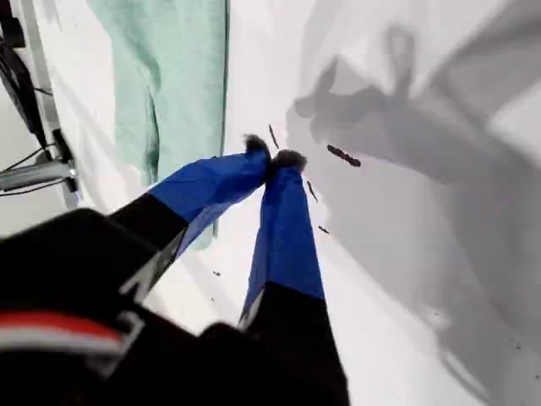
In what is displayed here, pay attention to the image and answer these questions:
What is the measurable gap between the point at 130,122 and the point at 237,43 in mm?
192

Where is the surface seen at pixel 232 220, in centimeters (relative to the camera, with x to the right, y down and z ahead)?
(-2.3, 1.1, 27.1)

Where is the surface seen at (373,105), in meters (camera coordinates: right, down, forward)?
(0.039, -0.037, 0.155)

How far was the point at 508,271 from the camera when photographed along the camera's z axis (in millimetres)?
134

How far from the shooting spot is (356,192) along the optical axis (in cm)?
17.6

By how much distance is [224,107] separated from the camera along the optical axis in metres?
0.239

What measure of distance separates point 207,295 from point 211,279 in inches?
0.95

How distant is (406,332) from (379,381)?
1.51 inches

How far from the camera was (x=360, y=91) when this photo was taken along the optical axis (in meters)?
0.158

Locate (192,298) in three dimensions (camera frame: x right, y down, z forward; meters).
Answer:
(-0.069, 0.086, 0.377)

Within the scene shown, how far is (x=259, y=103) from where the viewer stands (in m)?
0.211

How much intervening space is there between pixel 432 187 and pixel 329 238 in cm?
6.4

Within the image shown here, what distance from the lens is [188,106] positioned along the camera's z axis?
267 mm

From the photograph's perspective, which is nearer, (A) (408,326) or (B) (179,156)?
(A) (408,326)

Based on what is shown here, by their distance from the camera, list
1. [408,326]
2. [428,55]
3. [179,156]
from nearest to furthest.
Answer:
[428,55] → [408,326] → [179,156]

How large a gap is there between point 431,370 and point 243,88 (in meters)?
0.159

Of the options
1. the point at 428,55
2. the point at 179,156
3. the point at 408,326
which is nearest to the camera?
the point at 428,55

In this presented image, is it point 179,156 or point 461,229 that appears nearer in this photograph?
point 461,229

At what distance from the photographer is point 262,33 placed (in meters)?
0.192

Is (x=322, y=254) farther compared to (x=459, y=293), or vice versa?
(x=322, y=254)

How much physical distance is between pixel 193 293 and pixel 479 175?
0.287 metres

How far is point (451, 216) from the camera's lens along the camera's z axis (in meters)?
0.144

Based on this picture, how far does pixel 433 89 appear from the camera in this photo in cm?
13.5
